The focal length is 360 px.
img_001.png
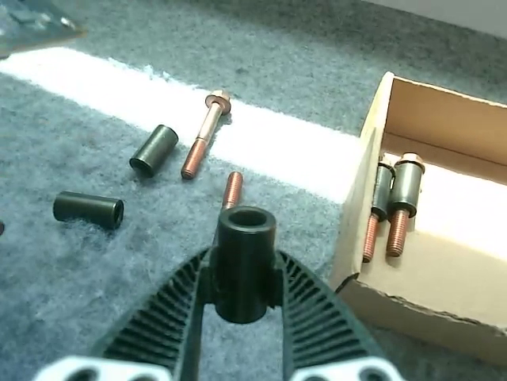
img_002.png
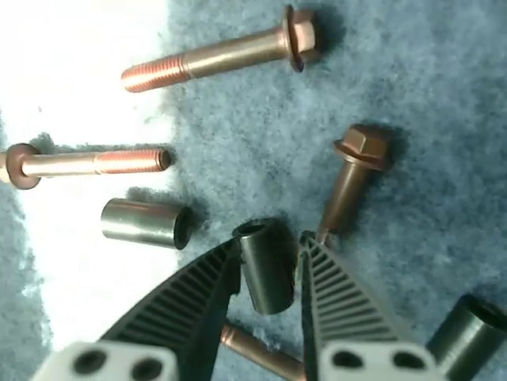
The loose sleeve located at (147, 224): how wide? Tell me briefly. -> I'd say 1.7 centimeters.
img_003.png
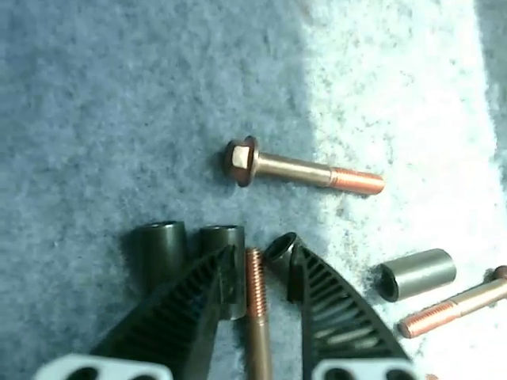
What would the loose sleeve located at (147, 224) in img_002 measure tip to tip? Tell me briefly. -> Somewhere around 3.6 centimeters.
